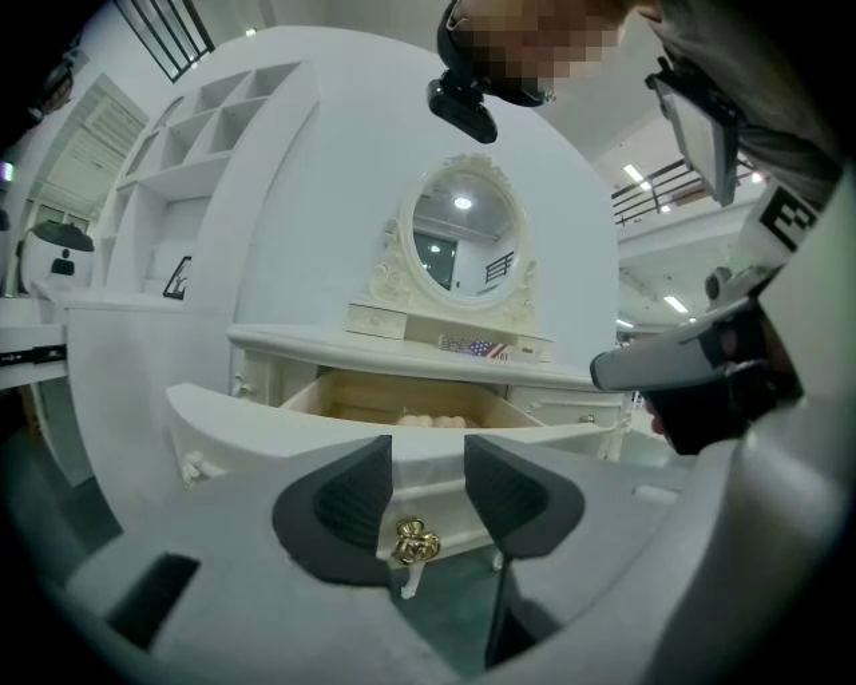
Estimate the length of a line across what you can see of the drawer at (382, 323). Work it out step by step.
True size ≈ 16.4 cm
Edges: (348, 317), (405, 327)
Size in the image = √((405 − 348)² + (327 − 317)²) = 58 px
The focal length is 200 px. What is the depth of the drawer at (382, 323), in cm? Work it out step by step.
Depth = focal length × true size / size in the image = 200 × 16.4 / 58 = 56.6 cm
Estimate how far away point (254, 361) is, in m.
0.261
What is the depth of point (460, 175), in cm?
72.5
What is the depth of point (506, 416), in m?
0.317
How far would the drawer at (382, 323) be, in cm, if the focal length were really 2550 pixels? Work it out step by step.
Depth = focal length × true size / size in the image = 2550 × 16.4 / 58 = 721.0 cm
